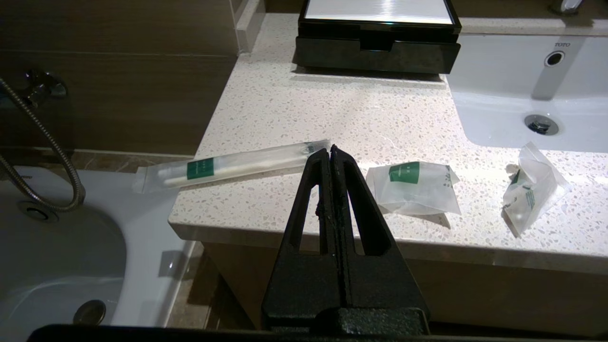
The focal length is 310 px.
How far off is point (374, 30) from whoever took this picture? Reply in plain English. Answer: The camera is separated from point (374, 30) by 40.7cm.
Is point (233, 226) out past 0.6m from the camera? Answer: No
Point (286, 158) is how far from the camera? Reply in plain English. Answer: In camera coordinates, point (286, 158) has a depth of 32.6cm.
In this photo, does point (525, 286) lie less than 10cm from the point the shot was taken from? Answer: No
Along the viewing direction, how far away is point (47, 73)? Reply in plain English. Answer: In camera coordinates, point (47, 73) has a depth of 55.9cm.
